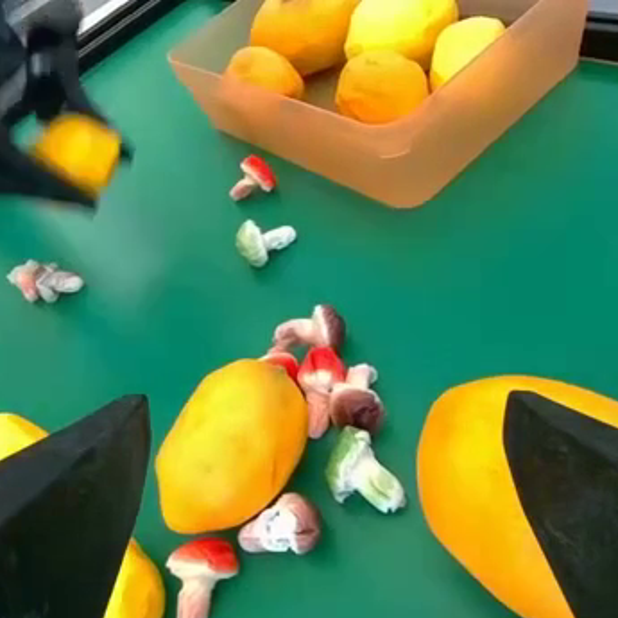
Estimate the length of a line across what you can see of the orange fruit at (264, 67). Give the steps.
Actual span ≈ 5.6 cm
Edge pixels: (231, 57), (301, 80)
Span in the image = √((301 - 231)² + (80 - 57)²) = 74 px
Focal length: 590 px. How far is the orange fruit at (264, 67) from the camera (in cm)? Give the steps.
Distance = focal length · actual span / span in the image = 590 · 5.6 / 74 = 44.6 cm
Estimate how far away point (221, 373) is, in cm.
25.4
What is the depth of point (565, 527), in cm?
8.8
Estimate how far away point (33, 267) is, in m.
0.433
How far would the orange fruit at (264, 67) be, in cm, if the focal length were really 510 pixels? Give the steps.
Distance = focal length · actual span / span in the image = 510 · 5.6 / 74 = 38.6 cm
